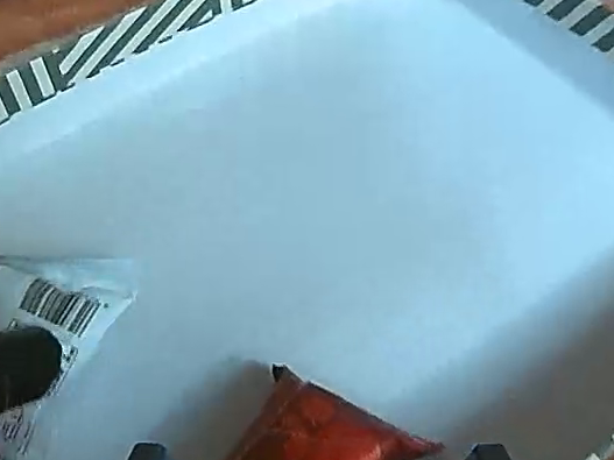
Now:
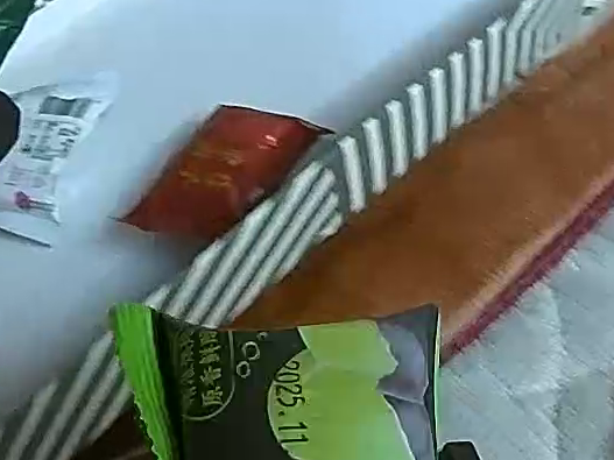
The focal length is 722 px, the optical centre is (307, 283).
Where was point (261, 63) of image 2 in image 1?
[345, 276]
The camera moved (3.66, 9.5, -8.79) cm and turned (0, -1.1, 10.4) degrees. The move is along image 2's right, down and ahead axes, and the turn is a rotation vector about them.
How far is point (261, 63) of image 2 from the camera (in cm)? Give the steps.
Match in image 1: (345, 276)
Lens distortion: too large to triangulate
Depth ≈ 31.5 cm
